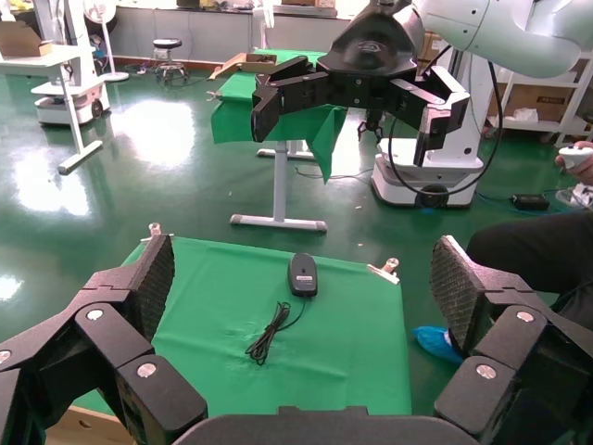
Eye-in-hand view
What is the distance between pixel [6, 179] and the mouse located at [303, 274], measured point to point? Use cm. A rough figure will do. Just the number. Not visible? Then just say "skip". 196
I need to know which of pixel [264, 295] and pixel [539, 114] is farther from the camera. pixel [539, 114]
